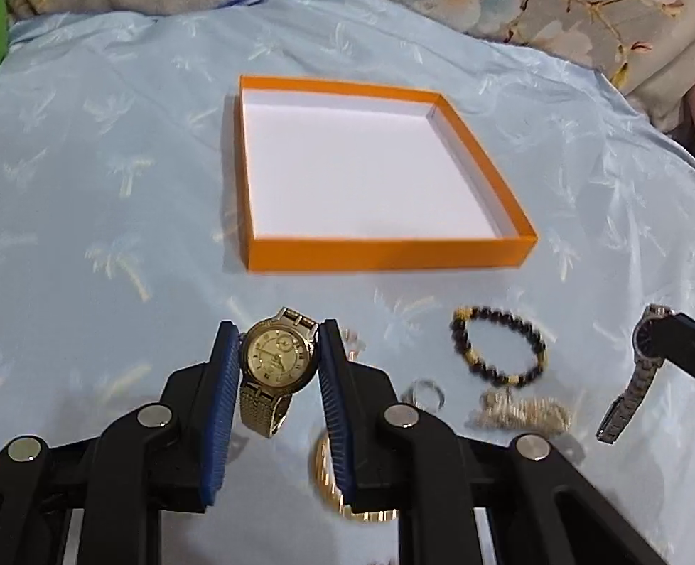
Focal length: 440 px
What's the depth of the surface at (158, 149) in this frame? Approx. 12.2 inches.
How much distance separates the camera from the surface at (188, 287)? Approx. 9.5 inches.
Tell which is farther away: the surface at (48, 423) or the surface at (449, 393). The surface at (449, 393).
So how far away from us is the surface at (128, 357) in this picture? Approx. 8.1 inches.
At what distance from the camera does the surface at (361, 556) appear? Approx. 6.8 inches.
